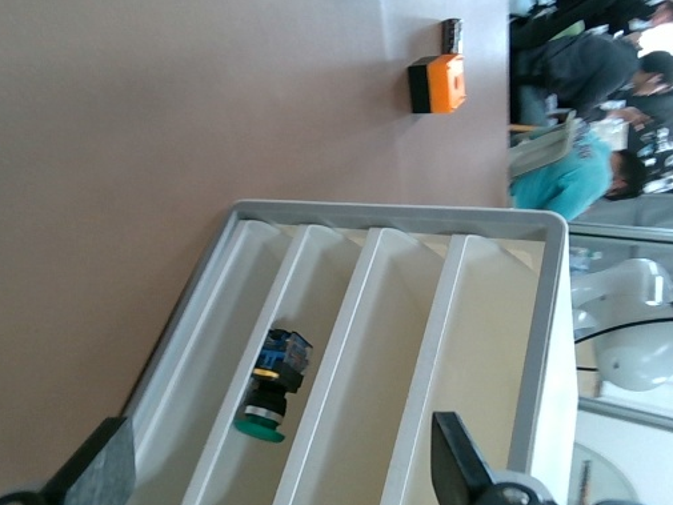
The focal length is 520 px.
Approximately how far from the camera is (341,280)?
43.8 centimetres

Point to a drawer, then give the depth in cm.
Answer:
[333,400], 35.4 cm

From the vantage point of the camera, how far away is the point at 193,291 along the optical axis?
432 millimetres

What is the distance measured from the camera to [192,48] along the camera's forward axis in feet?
1.37

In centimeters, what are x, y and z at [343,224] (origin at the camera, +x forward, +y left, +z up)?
(42.6, -0.5, 2.3)

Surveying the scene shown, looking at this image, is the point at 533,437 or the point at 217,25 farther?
the point at 217,25

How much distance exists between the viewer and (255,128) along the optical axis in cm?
49.9

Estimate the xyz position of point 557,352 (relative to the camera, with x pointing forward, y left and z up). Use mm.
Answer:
(352, -147, -66)

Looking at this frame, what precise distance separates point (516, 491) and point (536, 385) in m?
0.21

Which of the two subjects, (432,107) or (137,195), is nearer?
(137,195)

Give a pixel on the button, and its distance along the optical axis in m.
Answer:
[269,383], 0.382 m

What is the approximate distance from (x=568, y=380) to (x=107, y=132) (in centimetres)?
40.3

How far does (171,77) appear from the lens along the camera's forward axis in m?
0.40

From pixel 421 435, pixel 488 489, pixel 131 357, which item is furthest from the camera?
pixel 131 357

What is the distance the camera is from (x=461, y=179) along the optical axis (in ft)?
3.73

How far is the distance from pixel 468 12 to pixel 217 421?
100.5 cm

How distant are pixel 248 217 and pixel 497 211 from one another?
0.22 meters

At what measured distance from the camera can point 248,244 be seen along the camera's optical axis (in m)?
0.47

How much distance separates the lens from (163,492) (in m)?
0.38
